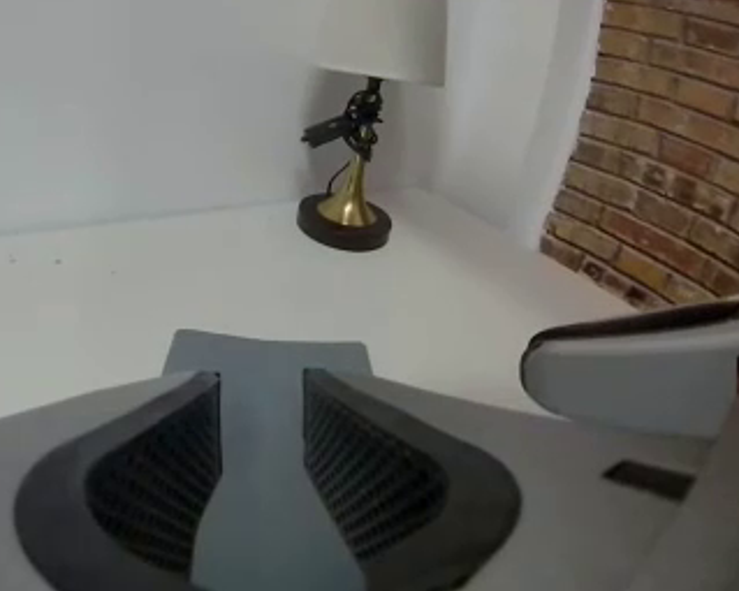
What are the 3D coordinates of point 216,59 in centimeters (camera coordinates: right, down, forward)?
(-17.1, -27.8, 32.0)

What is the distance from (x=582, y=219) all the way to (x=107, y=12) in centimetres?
97.0

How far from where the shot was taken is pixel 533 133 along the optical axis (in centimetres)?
63.4

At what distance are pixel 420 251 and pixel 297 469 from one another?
1.142 ft

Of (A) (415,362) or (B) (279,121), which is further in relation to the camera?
(B) (279,121)

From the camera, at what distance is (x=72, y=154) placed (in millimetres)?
273

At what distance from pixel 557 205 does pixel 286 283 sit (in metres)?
0.741

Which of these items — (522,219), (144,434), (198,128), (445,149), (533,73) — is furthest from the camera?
(522,219)

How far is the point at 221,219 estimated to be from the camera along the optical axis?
42.9cm

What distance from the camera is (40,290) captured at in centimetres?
23.6

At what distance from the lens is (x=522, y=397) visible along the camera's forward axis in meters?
0.320

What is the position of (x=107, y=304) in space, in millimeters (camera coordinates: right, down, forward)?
(-228, 21, 260)

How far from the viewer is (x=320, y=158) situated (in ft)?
1.698

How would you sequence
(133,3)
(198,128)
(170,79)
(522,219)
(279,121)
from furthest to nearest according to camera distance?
(522,219), (279,121), (198,128), (170,79), (133,3)

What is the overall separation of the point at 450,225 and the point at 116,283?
0.502 meters

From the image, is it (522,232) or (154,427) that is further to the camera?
(522,232)

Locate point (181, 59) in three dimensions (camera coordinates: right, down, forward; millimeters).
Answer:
(-205, -265, 293)

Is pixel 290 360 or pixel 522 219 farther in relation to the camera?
pixel 522 219

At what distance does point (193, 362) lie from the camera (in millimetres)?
248

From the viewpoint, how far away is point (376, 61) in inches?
11.96

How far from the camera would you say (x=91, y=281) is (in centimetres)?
27.0

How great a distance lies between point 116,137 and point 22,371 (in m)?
0.277
